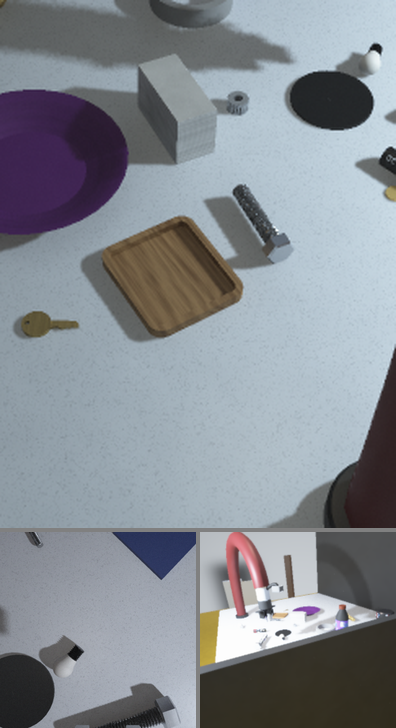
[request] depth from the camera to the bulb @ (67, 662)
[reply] around 21.4 cm
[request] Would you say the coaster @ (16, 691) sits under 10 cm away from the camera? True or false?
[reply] false
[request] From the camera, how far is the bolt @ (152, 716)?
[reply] around 21.1 cm
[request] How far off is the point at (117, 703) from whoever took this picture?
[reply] around 23.3 cm
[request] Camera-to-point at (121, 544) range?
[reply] around 23.5 cm
